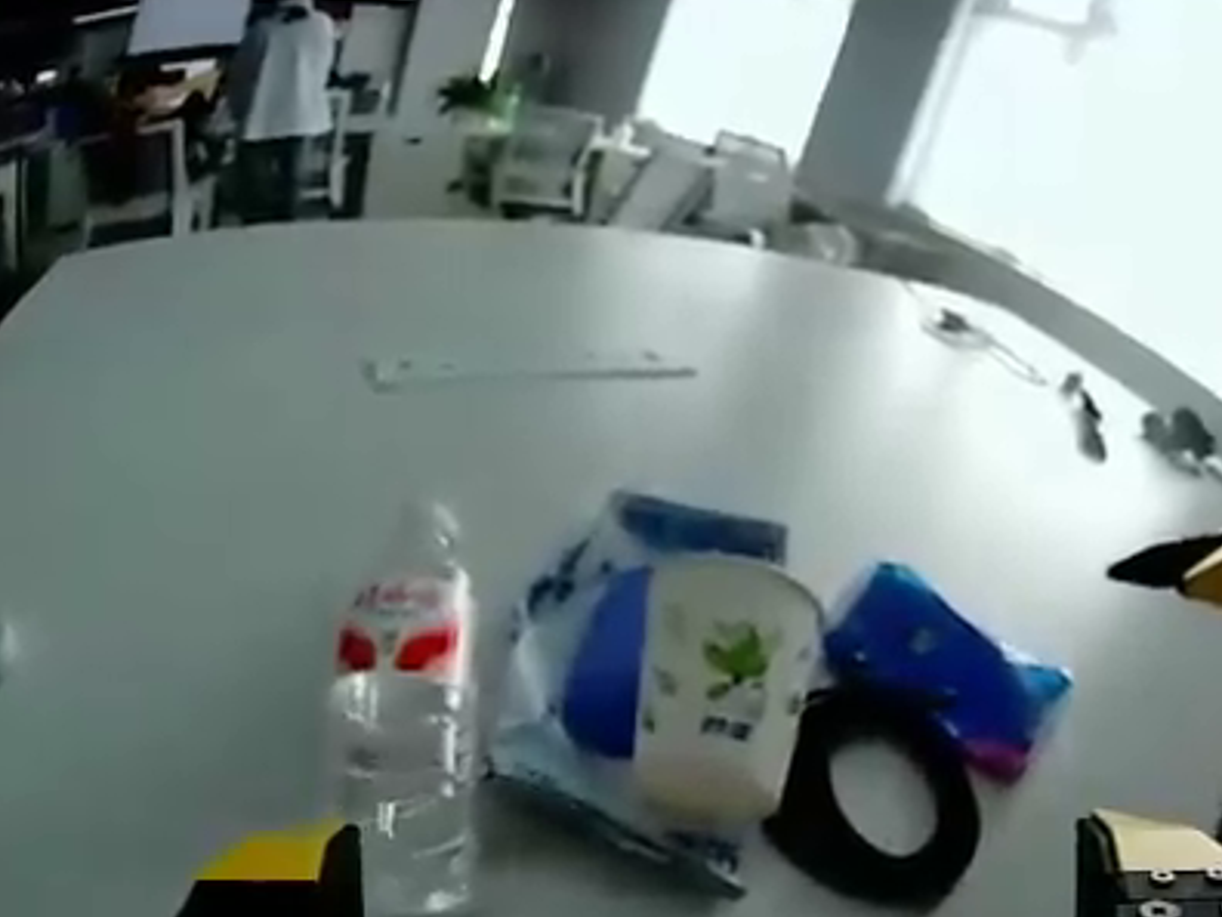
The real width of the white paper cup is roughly 0.056m.
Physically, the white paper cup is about 0.097m in length.
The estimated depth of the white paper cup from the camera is 0.226m.
